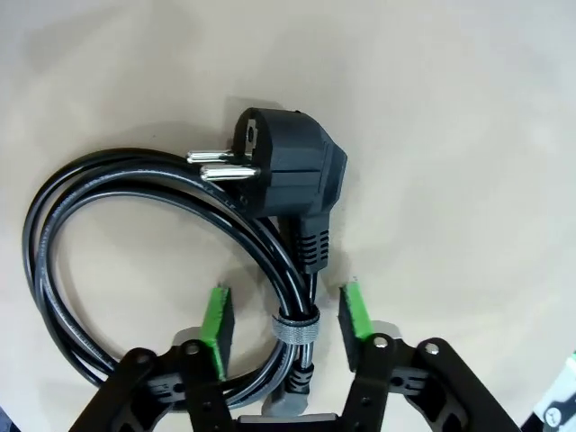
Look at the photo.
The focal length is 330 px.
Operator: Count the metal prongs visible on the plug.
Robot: There are two metal prongs.
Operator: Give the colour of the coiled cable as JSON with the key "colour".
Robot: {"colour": "black"}
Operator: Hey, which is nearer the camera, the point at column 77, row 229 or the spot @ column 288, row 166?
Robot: the spot @ column 288, row 166
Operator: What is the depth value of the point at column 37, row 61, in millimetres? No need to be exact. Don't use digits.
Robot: one hundred one millimetres
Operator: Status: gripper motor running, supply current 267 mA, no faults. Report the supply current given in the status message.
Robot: 267 mA
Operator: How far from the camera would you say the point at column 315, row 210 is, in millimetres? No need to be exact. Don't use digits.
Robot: one hundred sixteen millimetres
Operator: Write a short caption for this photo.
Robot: Gripper poised over a coiled power cable
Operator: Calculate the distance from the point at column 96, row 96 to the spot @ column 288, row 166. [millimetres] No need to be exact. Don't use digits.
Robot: eighty-eight millimetres
